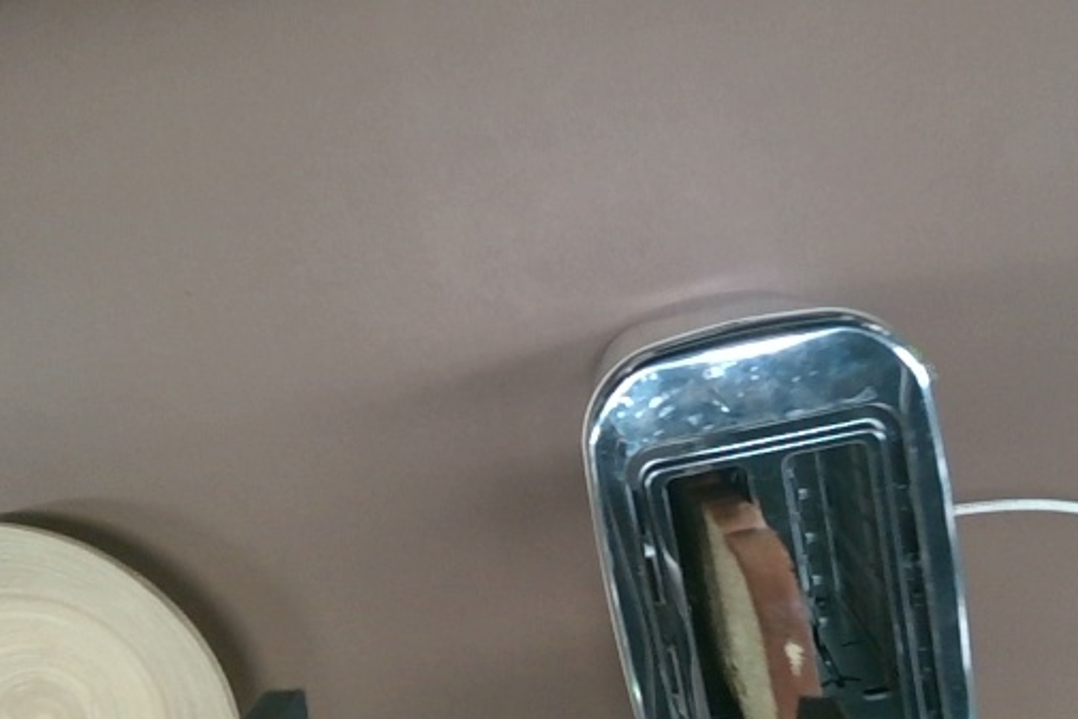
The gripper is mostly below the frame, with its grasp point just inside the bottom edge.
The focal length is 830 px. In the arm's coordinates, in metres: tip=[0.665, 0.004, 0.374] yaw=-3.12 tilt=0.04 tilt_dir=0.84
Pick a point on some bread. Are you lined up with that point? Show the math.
Bread: pixel (761, 617)
Going straight down, the gripper lands at: (598, 486)
Gap right in the picture ~ 0.063 m
Gap up in the picture ~ -0.038 m
Picture right, in the arm's axes = (cos(yaw), sin(yaw)) = (cos(-3.12), sin(-3.12)) = (-1.000, -0.022)
Picture up, in the arm's axes = (-sin(yaw), cos(yaw)) = (0.022, -1.000)
Move = gap right * picture right + gap up * picture up = 0.063 * (-1.000, -0.022) + (-0.038) * (0.022, -1.000) = (-0.064, 0.037) m
New position = tip + move = (0.665, 0.004) + (-0.064, 0.037) = (0.601, 0.041) m
Length of the move = sqrt((-0.064)**2 + 0.037**2) = 0.074 m
Lined up (within 0.02 m)? 0.074 >= 0.02, so no
